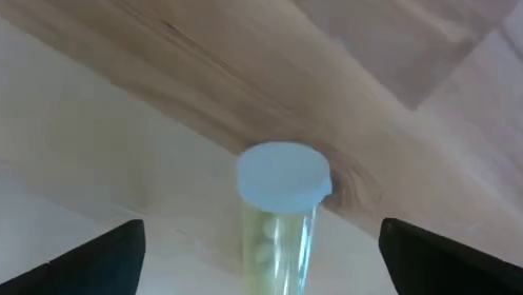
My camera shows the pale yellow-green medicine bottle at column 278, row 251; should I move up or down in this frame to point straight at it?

down

